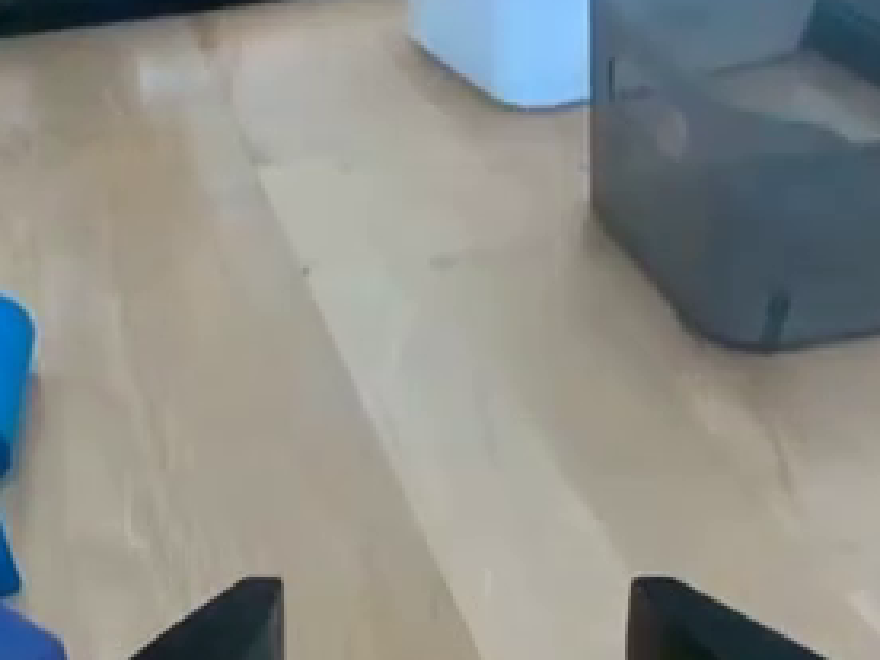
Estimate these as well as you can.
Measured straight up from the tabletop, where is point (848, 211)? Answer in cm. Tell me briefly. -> Point (848, 211) is 5.7 centimeters above the tabletop.
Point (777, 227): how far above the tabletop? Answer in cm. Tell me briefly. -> Relative to the tabletop, the height of point (777, 227) is 5.4 centimeters.
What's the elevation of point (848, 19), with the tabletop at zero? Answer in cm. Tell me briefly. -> Measured up from the tabletop, point (848, 19) is at 5.1 centimeters.
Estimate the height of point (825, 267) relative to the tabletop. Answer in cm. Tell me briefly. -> Relative to the tabletop, the height of point (825, 267) is 3.7 centimeters.
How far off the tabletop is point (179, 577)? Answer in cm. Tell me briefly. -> Relative to the tabletop, the height of point (179, 577) is 0.0 centimeters.
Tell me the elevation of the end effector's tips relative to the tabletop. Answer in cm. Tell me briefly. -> The tool tip's height over the tabletop is 12.1 centimeters.
